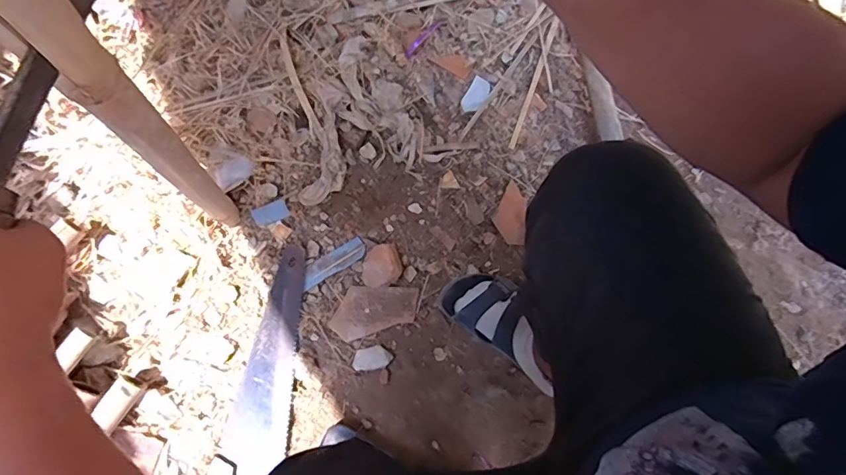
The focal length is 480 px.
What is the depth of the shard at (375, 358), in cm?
80.6
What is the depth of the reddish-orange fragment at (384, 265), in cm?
83.6
